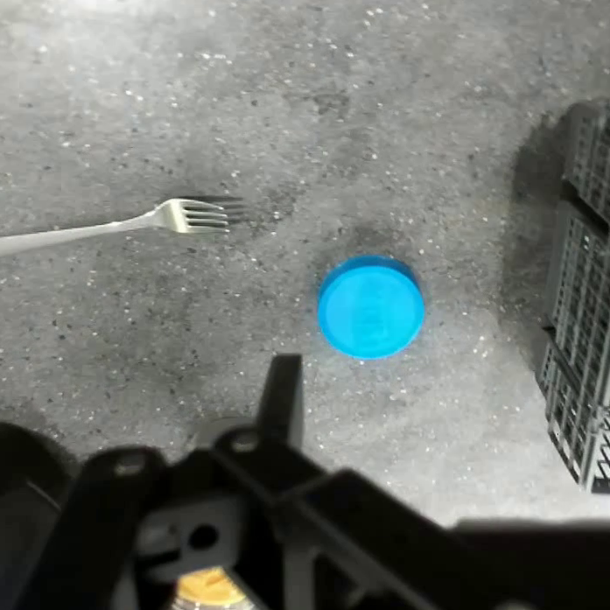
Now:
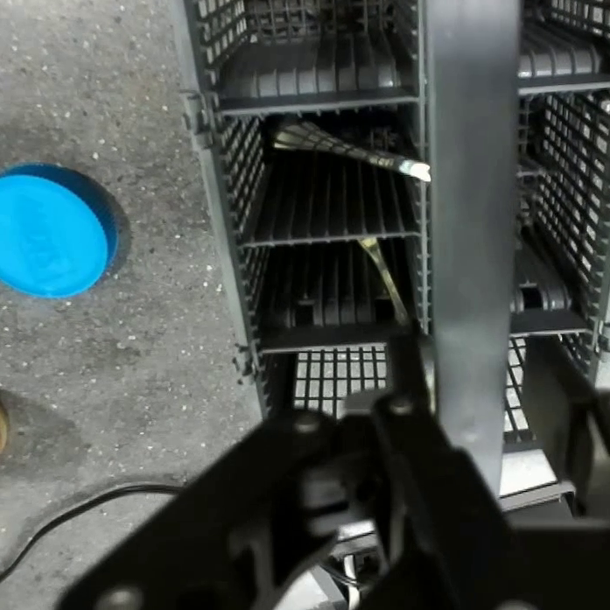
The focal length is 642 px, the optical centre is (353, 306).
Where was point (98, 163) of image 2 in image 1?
[422, 257]
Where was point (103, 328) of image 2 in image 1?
[383, 383]
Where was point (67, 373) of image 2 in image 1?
[342, 419]
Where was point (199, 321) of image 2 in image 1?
[462, 379]
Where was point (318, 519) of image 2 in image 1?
on the gripper
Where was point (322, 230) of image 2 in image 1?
out of view
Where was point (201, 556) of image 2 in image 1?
on the gripper
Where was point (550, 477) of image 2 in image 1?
out of view
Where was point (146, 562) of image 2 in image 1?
on the gripper
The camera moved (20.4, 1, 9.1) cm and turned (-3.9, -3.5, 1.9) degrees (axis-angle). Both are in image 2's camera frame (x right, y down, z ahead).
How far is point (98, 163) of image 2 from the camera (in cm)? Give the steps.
In image 1: (422, 257)
Lens distortion: small
Corrected for the turn = (422, 257) rotated by (3.9, 3.5, -1.9) degrees = (460, 209)
Shift in x = 460 - 98 = 362 px
Pixels from centre = 460 - 353 = 107 px
Depth = (focal length × move right - pixels from centre × move ahead) / shift = (642 × 20.4 - 107 × 9.1) / 362 = (13096.8 - 973.7) / 362 = 12123.1 / 362 = 33.5 cm
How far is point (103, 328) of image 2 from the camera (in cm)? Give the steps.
In image 1: (383, 383)
Lens distortion: small
Corrected for the turn = (383, 383) rotated by (3.9, 3.5, -1.9) degrees = (424, 338)
Shift in x = 424 - 103 = 321 px
Pixels from centre = 424 - 353 = 71 px
Depth = (focal length × move right - pixels from centre × move ahead) / shift = (642 × 20.4 - 71 × 9.1) / 321 = (13096.8 - 646.1) / 321 = 12450.7 / 321 = 38.8 cm
